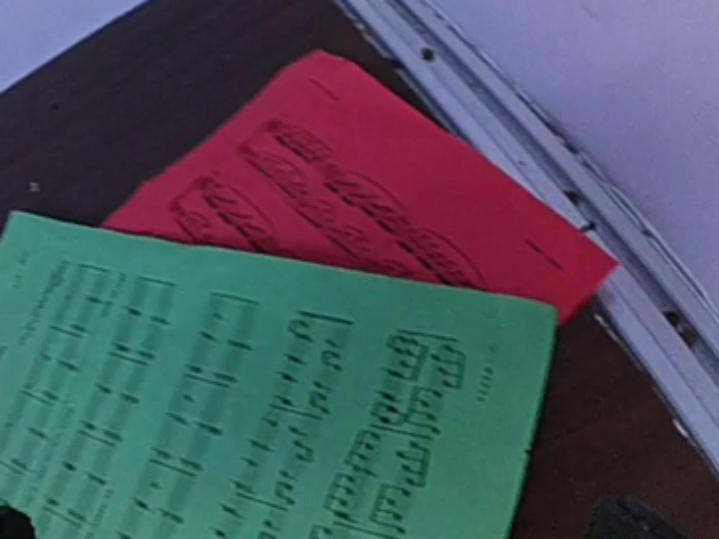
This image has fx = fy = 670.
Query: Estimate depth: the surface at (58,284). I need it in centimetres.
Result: About 31.7 centimetres
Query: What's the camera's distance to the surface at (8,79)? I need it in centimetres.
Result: About 44.5 centimetres
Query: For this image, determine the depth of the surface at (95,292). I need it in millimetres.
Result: About 308 millimetres
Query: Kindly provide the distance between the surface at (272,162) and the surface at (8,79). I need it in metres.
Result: About 0.269 metres
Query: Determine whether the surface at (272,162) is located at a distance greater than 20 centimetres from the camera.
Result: Yep
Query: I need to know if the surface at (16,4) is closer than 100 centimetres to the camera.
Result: Yep
